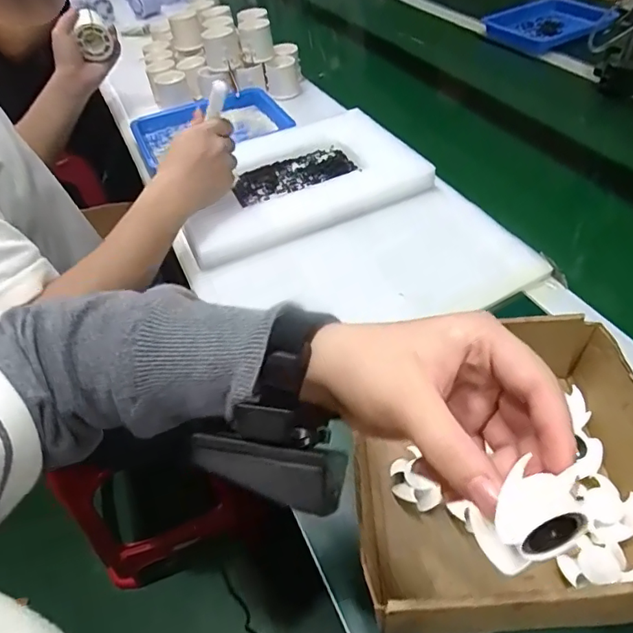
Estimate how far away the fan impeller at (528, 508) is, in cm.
16.7
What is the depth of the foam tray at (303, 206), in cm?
65.6
